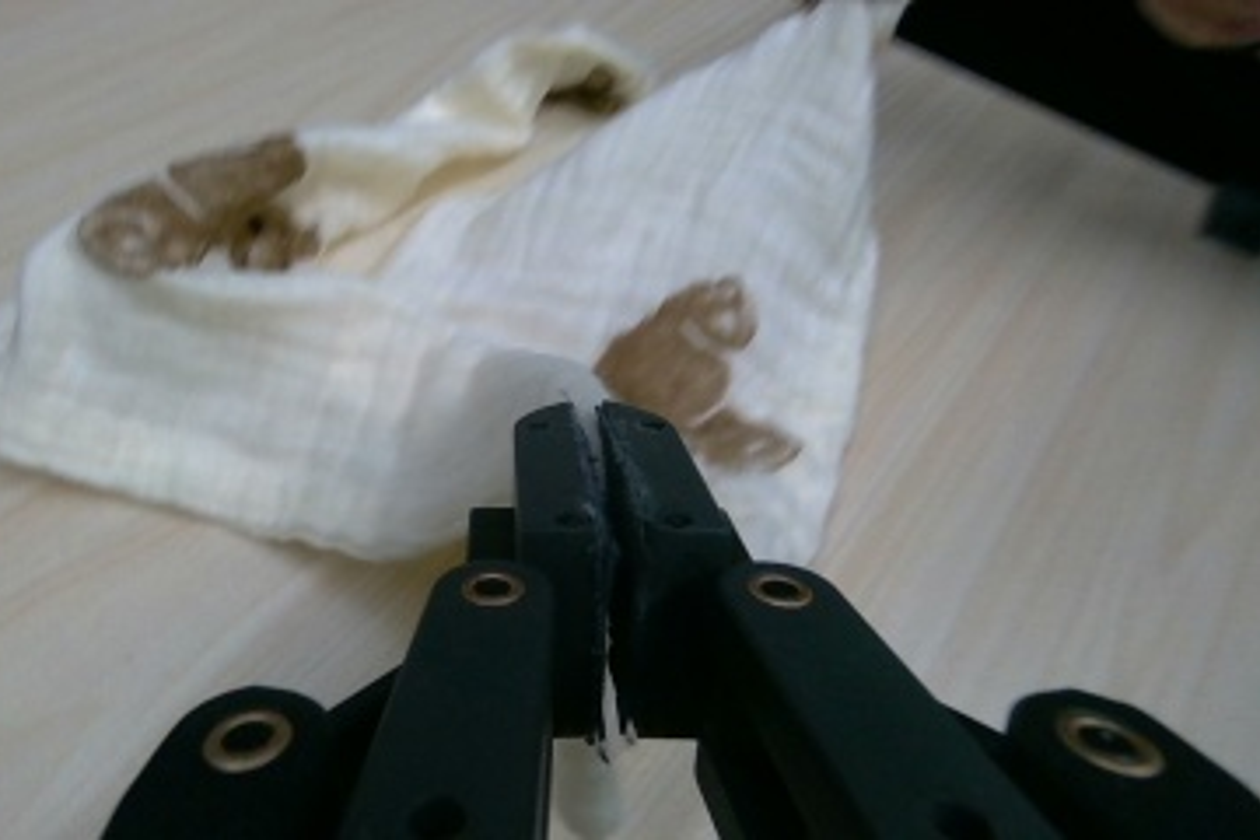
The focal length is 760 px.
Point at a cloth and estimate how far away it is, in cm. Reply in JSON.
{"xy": [288, 393], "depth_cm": 18.5}
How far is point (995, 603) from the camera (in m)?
0.190
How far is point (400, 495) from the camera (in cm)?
18.0
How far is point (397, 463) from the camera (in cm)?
18.2
